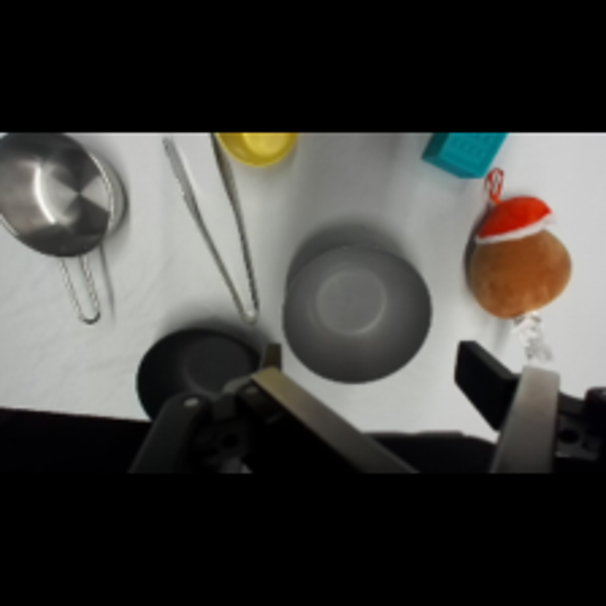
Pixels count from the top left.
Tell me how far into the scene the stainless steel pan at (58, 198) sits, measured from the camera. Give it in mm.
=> About 388 mm.
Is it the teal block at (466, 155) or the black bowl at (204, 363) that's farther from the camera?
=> The black bowl lies farther out.
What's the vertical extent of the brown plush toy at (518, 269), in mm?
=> It's 78 mm tall.
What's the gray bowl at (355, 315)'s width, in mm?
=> Roughly 175 mm.
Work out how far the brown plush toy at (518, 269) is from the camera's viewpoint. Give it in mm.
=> Roughly 355 mm from the viewpoint.
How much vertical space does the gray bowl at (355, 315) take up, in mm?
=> It's 51 mm tall.
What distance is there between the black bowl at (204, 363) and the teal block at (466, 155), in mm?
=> approx 411 mm
